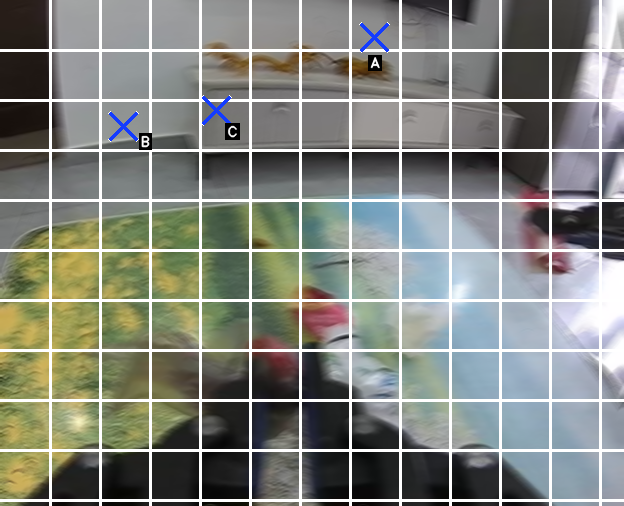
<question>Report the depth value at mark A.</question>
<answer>about 1.60 m</answer>
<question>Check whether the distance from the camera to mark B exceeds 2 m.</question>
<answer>no</answer>
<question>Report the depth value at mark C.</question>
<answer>about 1.27 m</answer>
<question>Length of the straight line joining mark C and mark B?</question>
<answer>about 0.51 m</answer>
